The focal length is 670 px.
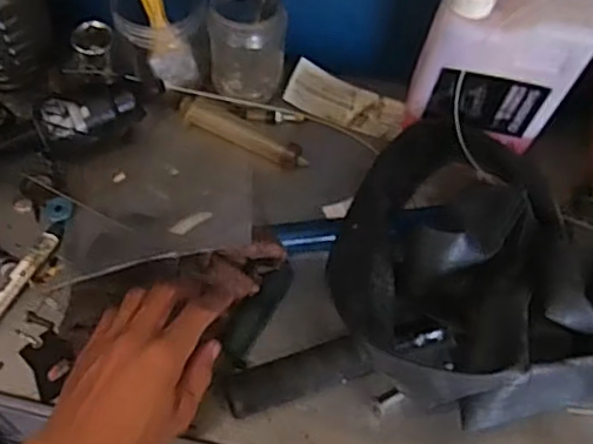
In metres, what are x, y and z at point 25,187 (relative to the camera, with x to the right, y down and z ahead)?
(-0.261, -0.033, 0.626)

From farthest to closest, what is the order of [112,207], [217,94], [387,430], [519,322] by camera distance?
[217,94]
[112,207]
[387,430]
[519,322]

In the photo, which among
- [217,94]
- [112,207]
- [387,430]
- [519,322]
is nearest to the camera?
[519,322]

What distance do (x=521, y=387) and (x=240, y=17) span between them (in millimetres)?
416

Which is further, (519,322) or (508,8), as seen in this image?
(508,8)

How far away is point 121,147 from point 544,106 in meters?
0.401

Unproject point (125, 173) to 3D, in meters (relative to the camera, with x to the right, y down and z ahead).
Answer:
(-0.169, -0.048, 0.653)

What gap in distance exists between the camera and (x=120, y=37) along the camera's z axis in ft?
2.108

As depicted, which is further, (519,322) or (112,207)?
(112,207)

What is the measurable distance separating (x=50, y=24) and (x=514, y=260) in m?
0.509

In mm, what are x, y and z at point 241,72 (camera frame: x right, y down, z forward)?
(-55, -149, 668)

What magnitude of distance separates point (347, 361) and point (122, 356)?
0.188m

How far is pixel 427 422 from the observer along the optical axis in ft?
1.861

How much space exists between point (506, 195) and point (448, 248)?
75 mm

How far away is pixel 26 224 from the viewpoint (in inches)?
23.90

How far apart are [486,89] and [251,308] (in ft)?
0.938

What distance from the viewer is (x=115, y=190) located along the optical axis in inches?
24.91

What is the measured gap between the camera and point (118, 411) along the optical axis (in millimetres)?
419

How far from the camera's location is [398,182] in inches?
25.12

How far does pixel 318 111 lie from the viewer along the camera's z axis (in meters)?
0.702

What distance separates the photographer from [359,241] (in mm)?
547

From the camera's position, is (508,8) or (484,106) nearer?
(508,8)

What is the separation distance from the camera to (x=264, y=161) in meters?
0.667
